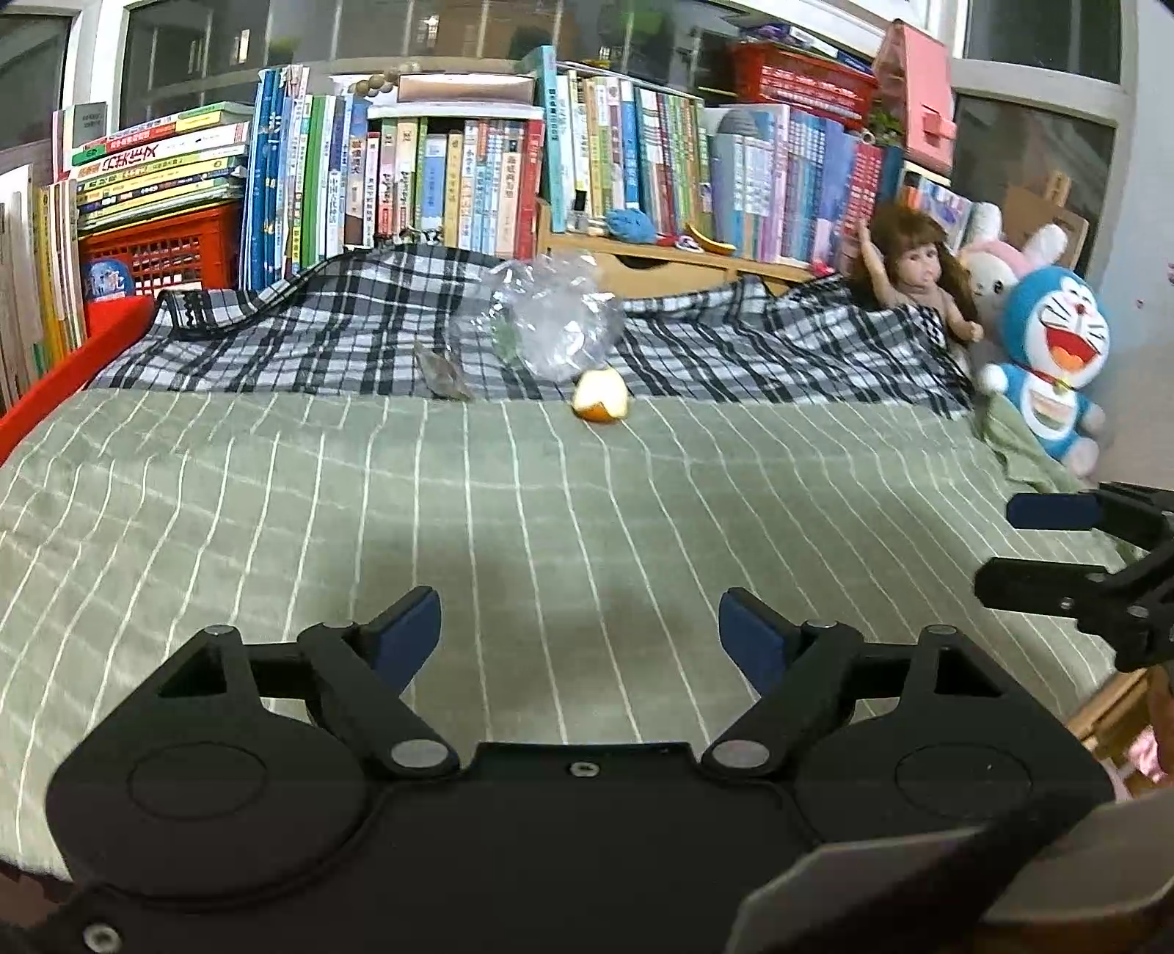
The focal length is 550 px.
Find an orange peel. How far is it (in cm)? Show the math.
Location: (601, 395)
Opposite edges: (572, 395), (629, 395)
Size in pixels = 629 − 572 = 57 px
Real size ≈ 4.5 cm
Distance = focal length × real size / size in pixels = 550 × 4.5 / 57 = 43.4 cm
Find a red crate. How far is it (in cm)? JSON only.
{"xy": [154, 250], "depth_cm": 44.9}
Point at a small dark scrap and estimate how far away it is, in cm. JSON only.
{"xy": [441, 374], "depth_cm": 42.9}
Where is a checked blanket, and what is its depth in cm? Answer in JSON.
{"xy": [732, 346], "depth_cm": 59.4}
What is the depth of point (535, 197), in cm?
57.1
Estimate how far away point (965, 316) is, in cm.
59.4
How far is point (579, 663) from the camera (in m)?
0.235
